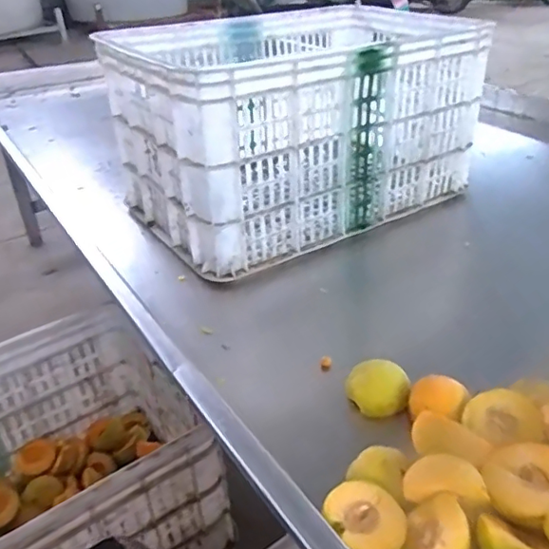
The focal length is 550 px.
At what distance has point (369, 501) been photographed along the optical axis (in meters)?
0.41

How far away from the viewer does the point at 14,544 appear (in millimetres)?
586

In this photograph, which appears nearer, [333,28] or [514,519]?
[514,519]

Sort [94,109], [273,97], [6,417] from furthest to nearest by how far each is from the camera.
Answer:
[94,109]
[6,417]
[273,97]

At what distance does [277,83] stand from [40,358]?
0.58 meters

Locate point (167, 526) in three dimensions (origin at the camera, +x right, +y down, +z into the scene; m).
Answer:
(-0.138, 0.325, 0.734)

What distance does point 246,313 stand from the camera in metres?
0.73

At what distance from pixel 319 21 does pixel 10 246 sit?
1.17 meters

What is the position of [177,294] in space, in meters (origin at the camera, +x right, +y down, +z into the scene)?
(-0.129, 0.026, 0.741)

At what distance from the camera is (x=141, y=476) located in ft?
2.15

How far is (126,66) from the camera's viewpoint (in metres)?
0.71

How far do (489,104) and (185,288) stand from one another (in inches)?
39.82

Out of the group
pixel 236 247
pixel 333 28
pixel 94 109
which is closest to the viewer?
pixel 236 247

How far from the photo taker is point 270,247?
0.74 meters

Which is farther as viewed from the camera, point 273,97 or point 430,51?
point 430,51

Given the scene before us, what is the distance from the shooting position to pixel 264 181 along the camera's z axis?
68.2 centimetres

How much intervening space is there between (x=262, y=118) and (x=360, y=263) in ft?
0.86

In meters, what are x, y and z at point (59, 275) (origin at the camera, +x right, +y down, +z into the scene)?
(-0.598, 0.002, 1.556)

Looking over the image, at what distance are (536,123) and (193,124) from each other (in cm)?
98.5

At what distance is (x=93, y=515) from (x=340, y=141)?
540mm

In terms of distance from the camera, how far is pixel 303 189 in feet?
2.39

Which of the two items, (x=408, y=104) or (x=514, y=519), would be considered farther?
(x=408, y=104)

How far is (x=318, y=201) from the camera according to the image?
75.9 cm
